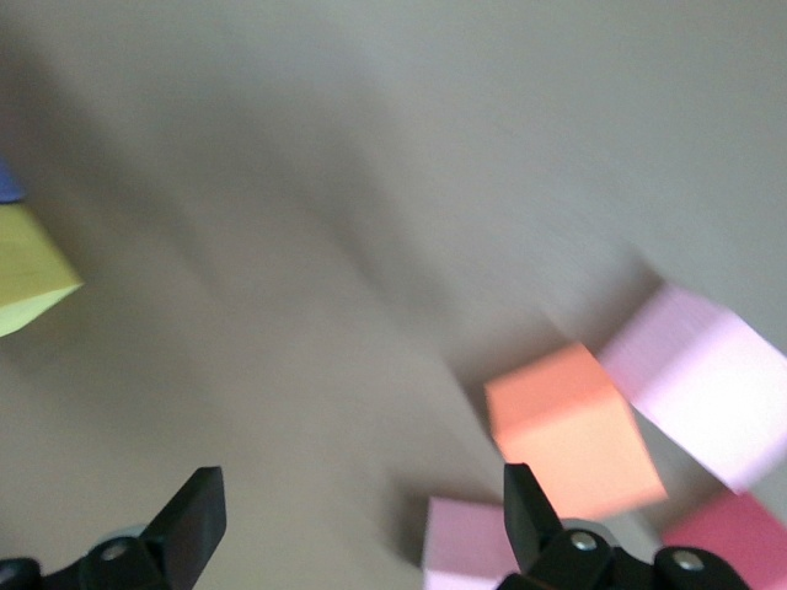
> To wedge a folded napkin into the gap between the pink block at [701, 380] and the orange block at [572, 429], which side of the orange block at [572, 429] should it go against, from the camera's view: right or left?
right
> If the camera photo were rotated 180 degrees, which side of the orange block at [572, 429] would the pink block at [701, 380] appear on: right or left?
left
